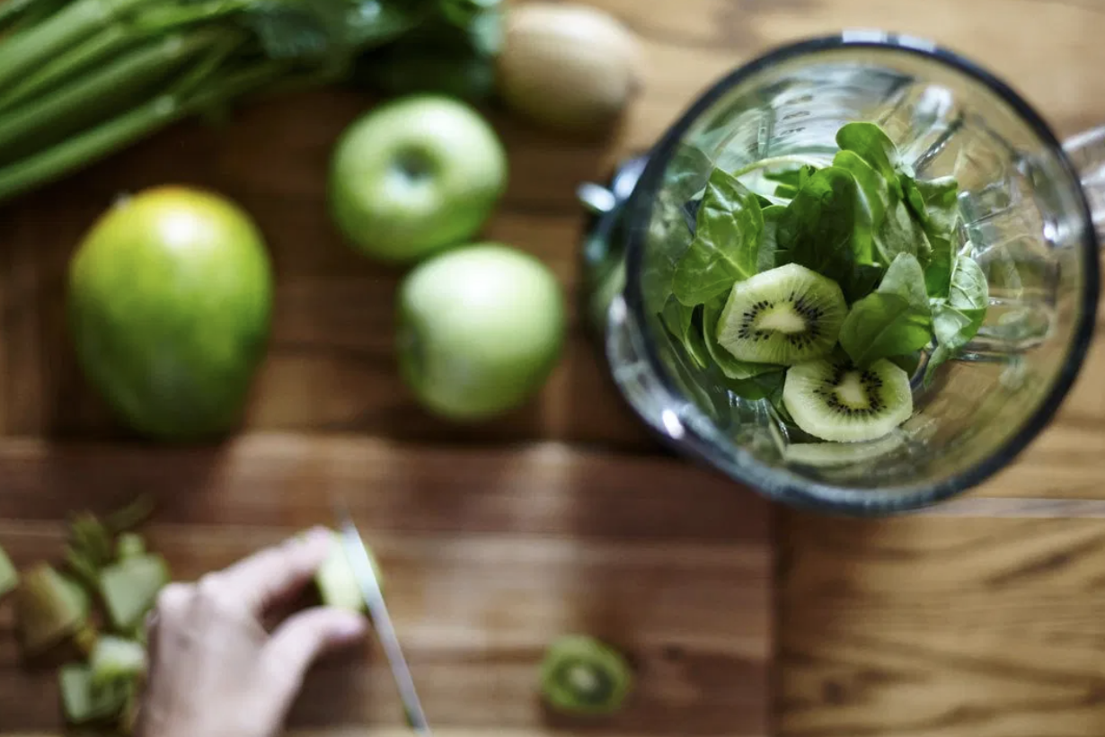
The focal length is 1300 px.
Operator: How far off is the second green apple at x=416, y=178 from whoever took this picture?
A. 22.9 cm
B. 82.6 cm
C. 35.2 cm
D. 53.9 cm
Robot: D.
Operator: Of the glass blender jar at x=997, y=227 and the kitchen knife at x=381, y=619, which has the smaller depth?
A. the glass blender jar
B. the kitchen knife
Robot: A.
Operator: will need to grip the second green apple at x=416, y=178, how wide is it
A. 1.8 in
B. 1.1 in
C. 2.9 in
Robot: C.
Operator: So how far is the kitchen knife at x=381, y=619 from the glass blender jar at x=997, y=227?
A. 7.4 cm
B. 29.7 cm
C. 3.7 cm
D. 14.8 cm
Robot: B.
